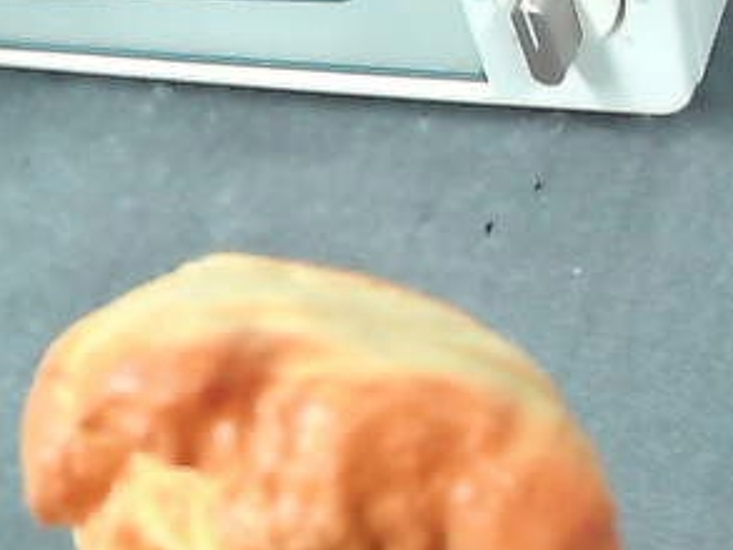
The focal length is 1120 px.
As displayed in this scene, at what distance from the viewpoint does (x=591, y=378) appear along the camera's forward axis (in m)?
0.348

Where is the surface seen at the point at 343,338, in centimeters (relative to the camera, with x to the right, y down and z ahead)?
(-0.2, 0.5, 9.0)

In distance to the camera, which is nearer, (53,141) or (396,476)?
(396,476)

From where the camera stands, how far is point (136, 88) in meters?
0.485

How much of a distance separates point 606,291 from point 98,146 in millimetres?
228

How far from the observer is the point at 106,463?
0.082 m

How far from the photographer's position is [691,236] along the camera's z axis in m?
0.363

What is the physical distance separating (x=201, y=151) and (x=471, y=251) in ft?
0.424

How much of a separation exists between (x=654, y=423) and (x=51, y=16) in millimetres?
279

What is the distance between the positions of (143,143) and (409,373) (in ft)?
1.304

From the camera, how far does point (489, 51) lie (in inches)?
14.11

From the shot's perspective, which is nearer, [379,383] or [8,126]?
[379,383]

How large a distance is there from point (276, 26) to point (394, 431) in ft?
1.090

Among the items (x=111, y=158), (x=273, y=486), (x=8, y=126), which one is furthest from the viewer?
(x=8, y=126)

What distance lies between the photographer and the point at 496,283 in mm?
376

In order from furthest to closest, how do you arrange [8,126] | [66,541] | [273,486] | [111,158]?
[8,126]
[111,158]
[66,541]
[273,486]

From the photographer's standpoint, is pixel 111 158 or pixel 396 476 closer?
pixel 396 476

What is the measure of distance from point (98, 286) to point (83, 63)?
0.319ft

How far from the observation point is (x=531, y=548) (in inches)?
3.14

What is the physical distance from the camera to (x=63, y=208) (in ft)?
1.516

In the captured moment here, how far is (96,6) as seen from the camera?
0.431 metres

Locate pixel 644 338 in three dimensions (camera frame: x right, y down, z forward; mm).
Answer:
(84, 20, 349)

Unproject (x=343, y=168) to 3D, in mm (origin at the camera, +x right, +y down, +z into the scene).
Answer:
(-9, -40, 424)
